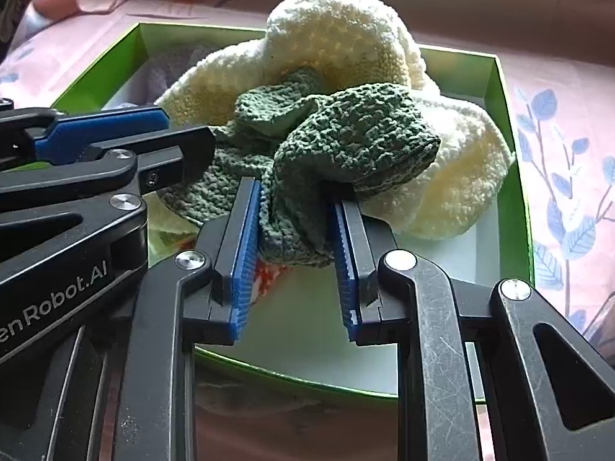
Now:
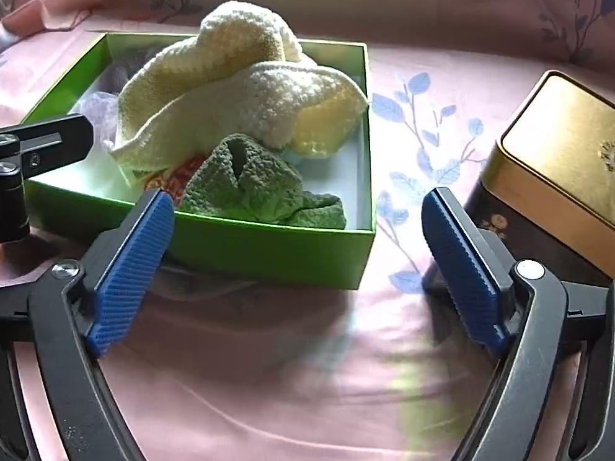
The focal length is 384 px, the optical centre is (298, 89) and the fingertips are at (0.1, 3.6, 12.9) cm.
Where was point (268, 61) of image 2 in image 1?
[384, 85]
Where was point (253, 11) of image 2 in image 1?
[354, 4]
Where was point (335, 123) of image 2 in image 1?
[472, 187]
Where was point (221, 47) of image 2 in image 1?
[304, 59]
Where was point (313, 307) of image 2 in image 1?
[391, 440]
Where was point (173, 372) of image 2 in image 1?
out of view
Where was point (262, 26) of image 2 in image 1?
[373, 31]
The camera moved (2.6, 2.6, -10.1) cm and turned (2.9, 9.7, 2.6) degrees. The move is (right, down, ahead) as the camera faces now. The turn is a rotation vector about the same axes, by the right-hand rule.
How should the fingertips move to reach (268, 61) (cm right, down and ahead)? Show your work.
Same point in image 1: (384, 85)
Lens distortion: small
Corrected for the turn = (384, 85) rotated by (-2.9, -9.7, -2.6) degrees = (318, 102)
Parallax in x = 318 - 268 = 50 px
Pixels from centre = 318 - 298 = 20 px
Depth = (focal length * move right - pixels from centre * move ahead) / parallax = (384 * 2.6 - 20 * (-10.1)) / 50 = (998.4 - (-202)) / 50 = 1200.4 / 50 = 24.0 cm
Right of the camera = (x - centre x) * depth / focal length = (268 - 298) * 24.0 / 384 = -1.9 cm
Down from the camera = (y - centre y) * depth / focal length = (61 - 89) * 24.0 / 384 = -1.8 cm
From the fingertips = (right, down, depth) - fingertips = (-1.9, -1.8, 24.0) - (0.1, 3.6, 12.9) = (-2.0, -5.4, 11.1) cm
Is that point where the fingertips would close? no
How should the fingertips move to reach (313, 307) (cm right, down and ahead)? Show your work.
Same point in image 1: (391, 440)
Lens distortion: too large to triangulate
Depth by eye: about 22.5 cm
Right of the camera: about 1.0 cm
Down from the camera: about 14.4 cm
From the fingertips = (right, down, depth) - fingertips = (1.0, 14.4, 22.5) - (0.1, 3.6, 12.9) = (0.9, 10.8, 9.6) cm
Is that point where the fingertips would close? no
